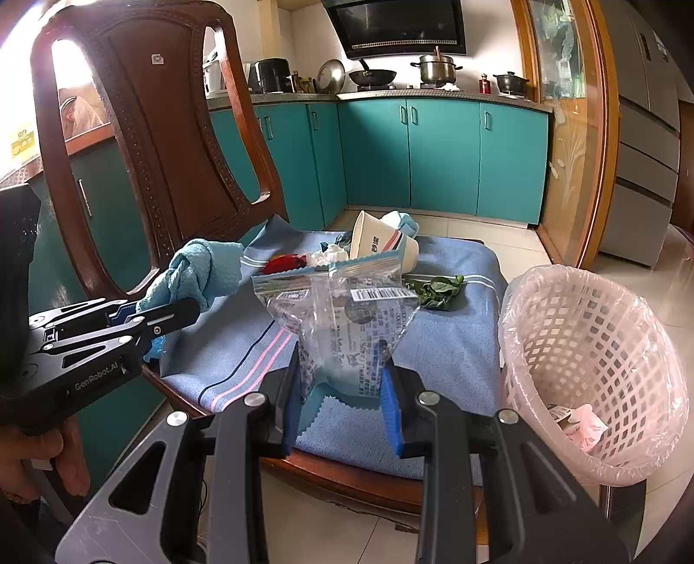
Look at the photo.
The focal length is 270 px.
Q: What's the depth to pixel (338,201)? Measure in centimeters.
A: 159.1 cm
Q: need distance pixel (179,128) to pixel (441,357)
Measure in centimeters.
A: 46.3 cm
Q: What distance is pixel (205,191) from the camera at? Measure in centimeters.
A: 35.8 cm
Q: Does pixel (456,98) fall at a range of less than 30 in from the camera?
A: no
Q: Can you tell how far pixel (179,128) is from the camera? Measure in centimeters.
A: 29.7 cm
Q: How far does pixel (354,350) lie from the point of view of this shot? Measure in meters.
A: 0.106 m
